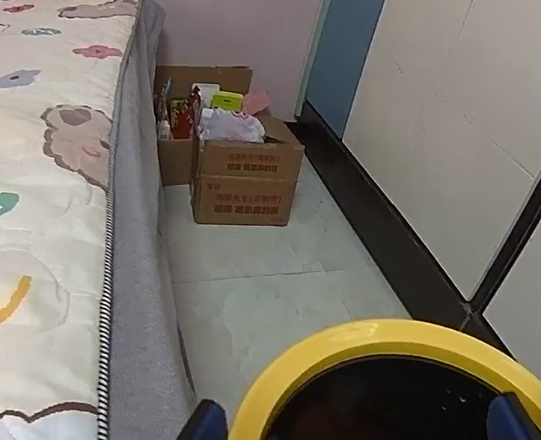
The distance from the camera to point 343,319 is 110 centimetres.
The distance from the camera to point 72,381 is 23 centimetres.
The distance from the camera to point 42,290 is 27 centimetres.
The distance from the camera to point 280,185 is 130 centimetres.
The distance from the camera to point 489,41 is 83 centimetres.
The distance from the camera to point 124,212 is 39 centimetres.
